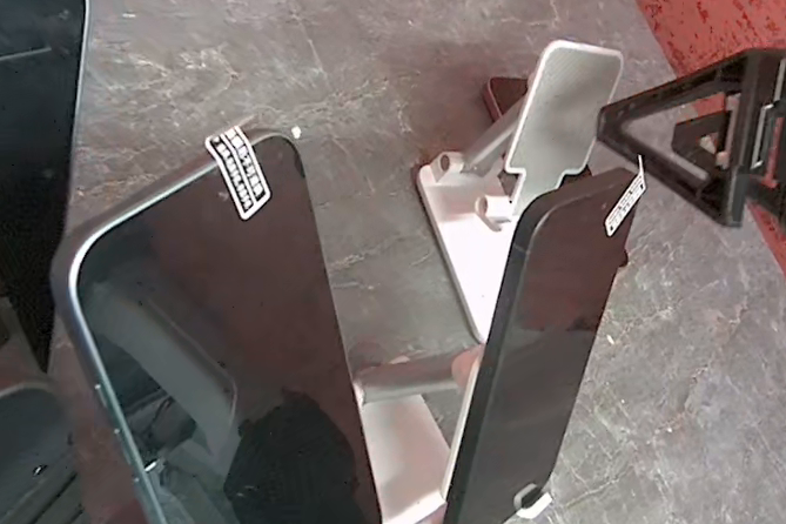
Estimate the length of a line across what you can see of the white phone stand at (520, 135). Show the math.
Real size ≈ 13.5 cm
Edge pixels: (445, 264), (576, 42)
Size in the image = √((576 - 445)² + (264 - 42)²) = 258 px
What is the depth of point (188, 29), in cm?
42.4
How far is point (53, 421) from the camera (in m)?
0.137
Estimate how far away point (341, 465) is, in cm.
25.0
